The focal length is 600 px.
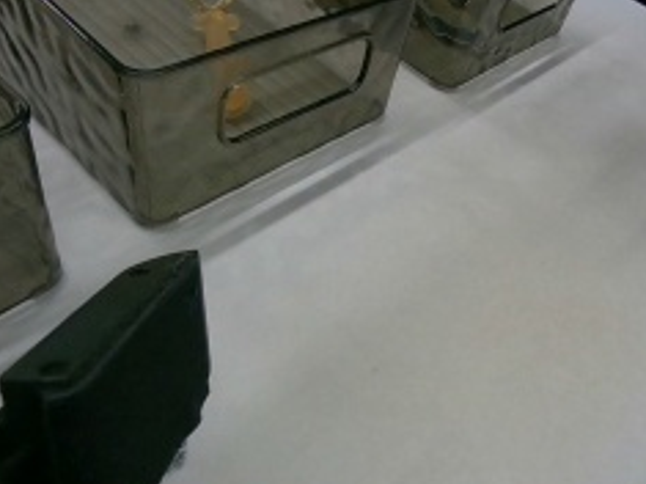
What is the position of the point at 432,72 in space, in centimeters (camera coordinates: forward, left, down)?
(35.3, -6.7, -10.2)

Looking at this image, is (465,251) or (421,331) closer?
(421,331)

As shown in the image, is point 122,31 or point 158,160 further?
point 122,31

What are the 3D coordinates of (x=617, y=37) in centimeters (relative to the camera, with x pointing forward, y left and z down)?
(44.7, -23.3, -16.3)

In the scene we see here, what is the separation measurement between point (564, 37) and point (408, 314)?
30.2 centimetres

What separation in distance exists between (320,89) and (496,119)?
0.106 metres

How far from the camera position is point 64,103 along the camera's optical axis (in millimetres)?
249

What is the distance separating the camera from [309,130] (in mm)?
284

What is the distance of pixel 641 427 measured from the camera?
22.2 cm

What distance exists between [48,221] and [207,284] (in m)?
0.060

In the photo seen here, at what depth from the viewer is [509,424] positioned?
217 mm

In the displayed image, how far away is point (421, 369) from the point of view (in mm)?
227

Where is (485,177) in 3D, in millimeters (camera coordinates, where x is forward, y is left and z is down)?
(308, -86, -34)

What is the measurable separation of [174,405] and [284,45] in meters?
0.173

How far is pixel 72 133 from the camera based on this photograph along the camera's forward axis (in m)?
0.258

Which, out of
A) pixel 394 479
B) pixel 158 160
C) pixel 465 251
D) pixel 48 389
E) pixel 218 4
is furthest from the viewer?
pixel 218 4

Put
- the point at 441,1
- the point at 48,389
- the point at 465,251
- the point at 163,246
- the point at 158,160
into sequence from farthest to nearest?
the point at 441,1 → the point at 465,251 → the point at 163,246 → the point at 158,160 → the point at 48,389

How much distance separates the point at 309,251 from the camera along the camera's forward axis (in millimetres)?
259

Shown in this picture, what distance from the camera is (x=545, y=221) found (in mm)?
293

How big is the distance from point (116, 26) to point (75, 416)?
319mm

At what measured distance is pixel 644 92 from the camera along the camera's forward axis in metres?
0.396

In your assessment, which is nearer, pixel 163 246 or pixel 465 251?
pixel 163 246

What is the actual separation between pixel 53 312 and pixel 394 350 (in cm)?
12.4
